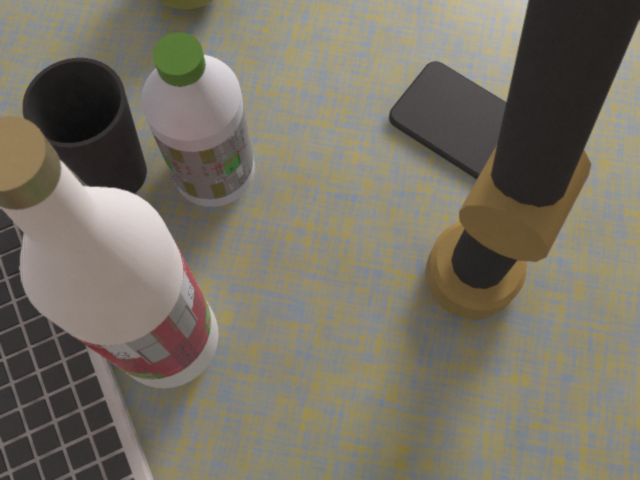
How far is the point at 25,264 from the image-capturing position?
1.132 feet

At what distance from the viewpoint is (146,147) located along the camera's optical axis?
60.0cm

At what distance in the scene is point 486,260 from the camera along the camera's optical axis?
47.0 centimetres

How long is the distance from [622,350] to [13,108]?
0.520m

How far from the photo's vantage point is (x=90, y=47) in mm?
633

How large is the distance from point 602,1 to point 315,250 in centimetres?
35.1

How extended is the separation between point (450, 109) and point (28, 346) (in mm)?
373

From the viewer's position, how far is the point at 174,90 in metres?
0.456

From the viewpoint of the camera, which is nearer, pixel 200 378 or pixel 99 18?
pixel 200 378

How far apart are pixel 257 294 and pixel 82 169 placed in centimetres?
15.5

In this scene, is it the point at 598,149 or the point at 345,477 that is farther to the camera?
the point at 598,149

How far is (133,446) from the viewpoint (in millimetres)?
506

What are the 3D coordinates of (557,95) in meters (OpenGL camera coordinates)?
(0.095, 0.058, -0.295)

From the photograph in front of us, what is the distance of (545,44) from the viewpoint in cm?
27.4

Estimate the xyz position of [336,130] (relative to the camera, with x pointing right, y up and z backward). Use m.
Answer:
(0.014, 0.090, -0.606)

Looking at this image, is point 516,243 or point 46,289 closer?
point 46,289

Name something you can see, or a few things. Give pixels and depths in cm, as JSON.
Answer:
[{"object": "cup", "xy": [82, 114], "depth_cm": 54.7}]

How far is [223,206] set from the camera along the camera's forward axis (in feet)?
1.911
